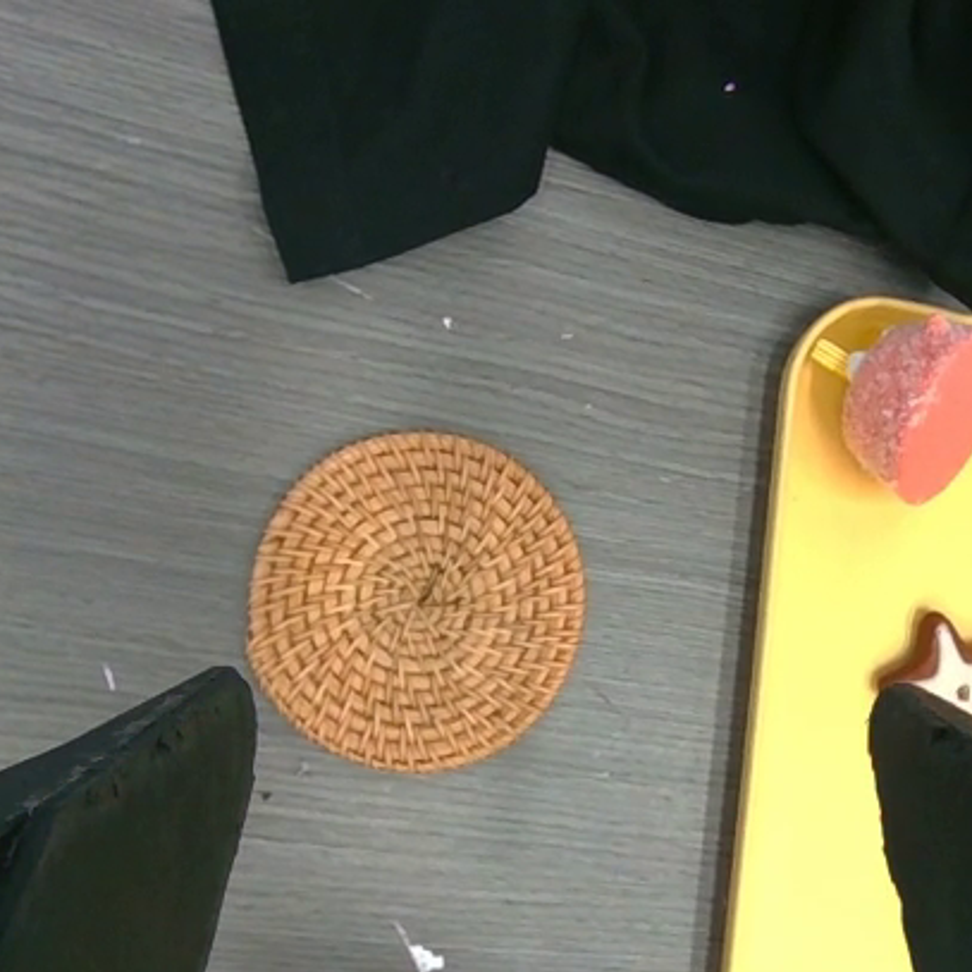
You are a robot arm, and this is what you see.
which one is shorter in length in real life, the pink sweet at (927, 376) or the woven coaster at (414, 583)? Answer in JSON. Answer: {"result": "pink sweet"}
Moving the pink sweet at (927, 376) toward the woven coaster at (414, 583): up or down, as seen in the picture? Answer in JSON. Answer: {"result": "down"}
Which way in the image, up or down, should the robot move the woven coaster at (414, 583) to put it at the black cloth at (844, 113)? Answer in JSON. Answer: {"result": "up"}
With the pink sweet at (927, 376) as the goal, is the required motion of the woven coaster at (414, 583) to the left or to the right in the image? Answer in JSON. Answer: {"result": "right"}
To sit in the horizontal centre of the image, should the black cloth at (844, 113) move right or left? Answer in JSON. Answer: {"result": "left"}
